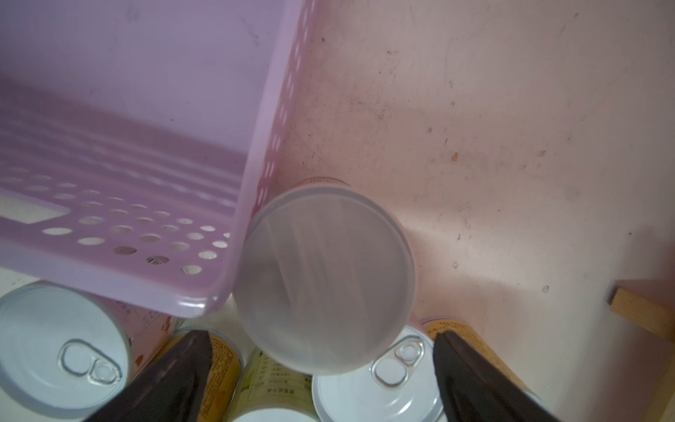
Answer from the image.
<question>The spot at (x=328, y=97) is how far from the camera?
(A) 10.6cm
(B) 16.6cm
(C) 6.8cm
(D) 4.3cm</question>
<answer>B</answer>
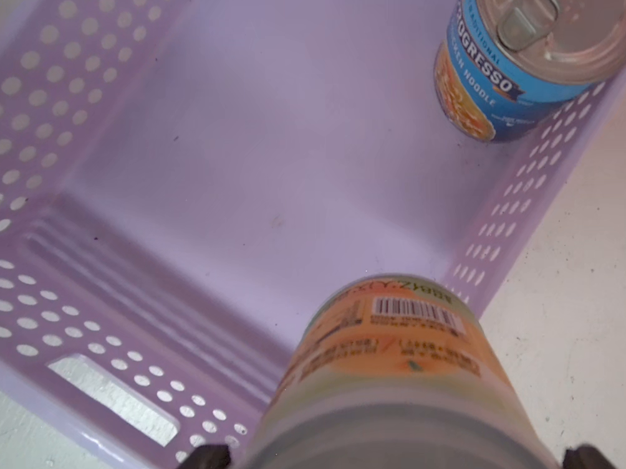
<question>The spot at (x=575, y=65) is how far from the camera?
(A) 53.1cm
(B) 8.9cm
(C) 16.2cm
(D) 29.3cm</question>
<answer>C</answer>
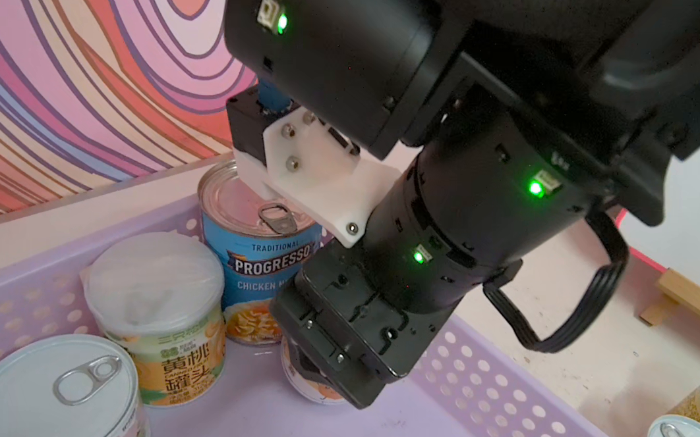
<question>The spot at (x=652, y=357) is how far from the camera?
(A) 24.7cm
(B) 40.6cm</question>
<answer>B</answer>
